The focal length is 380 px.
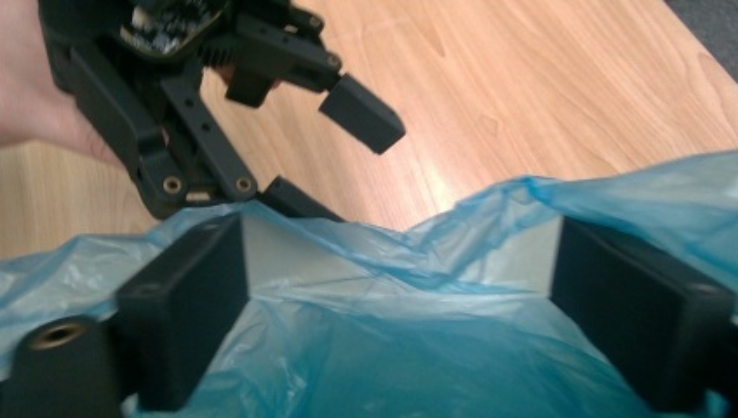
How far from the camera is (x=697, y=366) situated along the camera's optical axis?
6.0cm

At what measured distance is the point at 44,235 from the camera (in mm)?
287

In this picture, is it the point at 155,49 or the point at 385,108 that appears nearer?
the point at 155,49

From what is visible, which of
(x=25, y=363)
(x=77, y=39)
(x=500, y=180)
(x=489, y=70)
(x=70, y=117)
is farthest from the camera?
(x=489, y=70)

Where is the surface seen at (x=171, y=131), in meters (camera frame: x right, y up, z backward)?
(-0.068, 0.027, -0.131)

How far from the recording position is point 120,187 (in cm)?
29.6

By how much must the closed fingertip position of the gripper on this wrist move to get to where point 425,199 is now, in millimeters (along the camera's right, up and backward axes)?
(33, 13, -165)

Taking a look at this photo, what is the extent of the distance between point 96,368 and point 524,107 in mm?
310

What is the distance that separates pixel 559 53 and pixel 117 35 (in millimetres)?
315

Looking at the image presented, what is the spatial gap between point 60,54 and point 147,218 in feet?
0.637

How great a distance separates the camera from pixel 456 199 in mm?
275

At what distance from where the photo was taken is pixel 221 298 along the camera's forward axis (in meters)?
0.081

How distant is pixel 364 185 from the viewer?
284 millimetres

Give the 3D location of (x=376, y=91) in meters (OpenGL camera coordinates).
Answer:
(0.007, 0.096, -0.310)

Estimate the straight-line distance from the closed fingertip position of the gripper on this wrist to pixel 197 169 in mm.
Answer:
71

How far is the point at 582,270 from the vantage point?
0.082m

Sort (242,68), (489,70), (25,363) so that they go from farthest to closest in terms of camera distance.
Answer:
(489,70) → (242,68) → (25,363)

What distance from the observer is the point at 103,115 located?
0.389 ft

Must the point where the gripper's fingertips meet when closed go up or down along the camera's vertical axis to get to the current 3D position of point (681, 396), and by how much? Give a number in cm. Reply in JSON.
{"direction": "down", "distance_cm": 2.4}

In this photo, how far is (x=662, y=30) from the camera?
31.4cm

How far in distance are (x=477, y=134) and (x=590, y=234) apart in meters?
0.224

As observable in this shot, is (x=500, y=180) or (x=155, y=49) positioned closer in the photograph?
(x=155, y=49)

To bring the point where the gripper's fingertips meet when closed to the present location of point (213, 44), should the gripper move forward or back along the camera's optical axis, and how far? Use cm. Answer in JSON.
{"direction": "forward", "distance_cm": 3.5}

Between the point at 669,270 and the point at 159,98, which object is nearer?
the point at 669,270

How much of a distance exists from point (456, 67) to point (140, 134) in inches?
10.35

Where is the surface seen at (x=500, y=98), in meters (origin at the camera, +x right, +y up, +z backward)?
(0.105, 0.088, -0.301)
